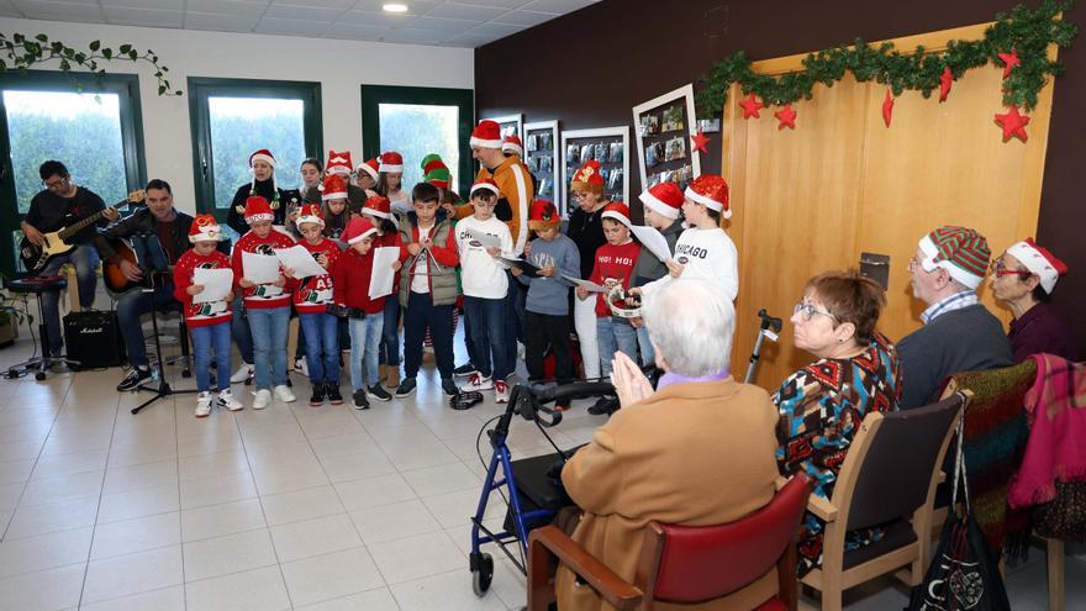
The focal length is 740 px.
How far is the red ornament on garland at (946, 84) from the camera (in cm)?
362.7
